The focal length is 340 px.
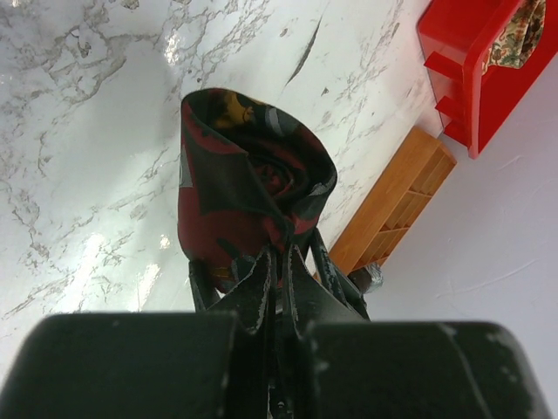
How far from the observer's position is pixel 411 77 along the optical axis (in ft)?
1.362

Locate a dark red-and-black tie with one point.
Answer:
(245,184)

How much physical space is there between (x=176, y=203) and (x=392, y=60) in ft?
0.881

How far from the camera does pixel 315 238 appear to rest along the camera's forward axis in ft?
0.522

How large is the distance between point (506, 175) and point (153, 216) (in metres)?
0.698

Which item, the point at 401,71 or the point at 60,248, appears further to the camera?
the point at 401,71

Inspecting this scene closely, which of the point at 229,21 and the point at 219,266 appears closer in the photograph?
the point at 219,266

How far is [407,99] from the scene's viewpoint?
0.450 metres

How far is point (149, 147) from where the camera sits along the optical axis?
206 mm

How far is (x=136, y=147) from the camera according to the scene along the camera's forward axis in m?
0.200

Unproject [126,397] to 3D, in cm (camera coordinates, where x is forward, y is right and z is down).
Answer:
(3.0, -1.4, 1.6)

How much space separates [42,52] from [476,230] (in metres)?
0.765

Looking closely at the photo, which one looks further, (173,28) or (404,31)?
(404,31)

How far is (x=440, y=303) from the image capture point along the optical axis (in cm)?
74.4

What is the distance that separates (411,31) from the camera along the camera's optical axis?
350 millimetres

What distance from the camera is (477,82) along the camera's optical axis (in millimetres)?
347

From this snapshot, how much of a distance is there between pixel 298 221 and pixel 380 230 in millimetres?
473

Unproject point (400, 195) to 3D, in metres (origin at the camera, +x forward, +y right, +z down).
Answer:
(0.539, 0.184, -0.023)
